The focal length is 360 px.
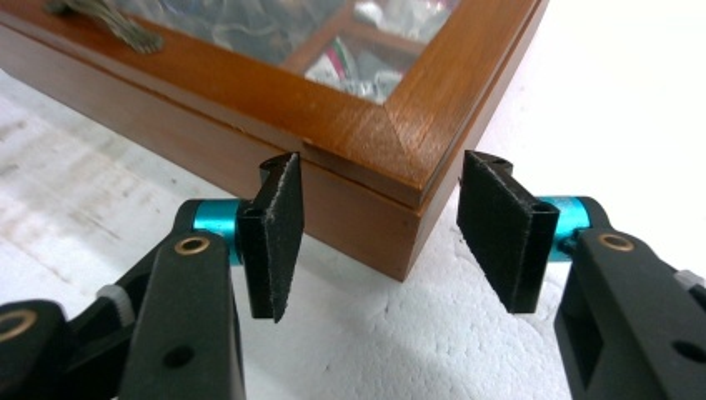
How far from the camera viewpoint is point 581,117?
182 millimetres

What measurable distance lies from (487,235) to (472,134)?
0.032 meters

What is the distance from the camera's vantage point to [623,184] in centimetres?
15.9

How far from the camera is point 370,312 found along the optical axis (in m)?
0.131

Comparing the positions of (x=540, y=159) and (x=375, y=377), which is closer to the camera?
(x=375, y=377)

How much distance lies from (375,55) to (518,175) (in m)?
0.084

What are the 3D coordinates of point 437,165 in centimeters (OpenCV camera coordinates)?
(2.2, -0.9, 9.2)

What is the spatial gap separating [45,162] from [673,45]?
1.146 ft

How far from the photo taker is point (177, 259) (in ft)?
0.226

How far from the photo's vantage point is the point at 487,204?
0.303ft

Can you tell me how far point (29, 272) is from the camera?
0.143 meters

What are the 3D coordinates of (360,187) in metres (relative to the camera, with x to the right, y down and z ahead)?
(0.002, -0.004, 0.099)

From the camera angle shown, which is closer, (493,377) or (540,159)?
(493,377)

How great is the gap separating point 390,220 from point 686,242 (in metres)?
0.129

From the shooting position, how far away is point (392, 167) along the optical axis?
0.091 meters

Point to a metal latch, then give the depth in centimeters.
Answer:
[107, 20], 12.5 centimeters

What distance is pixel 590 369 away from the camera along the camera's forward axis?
0.067 meters
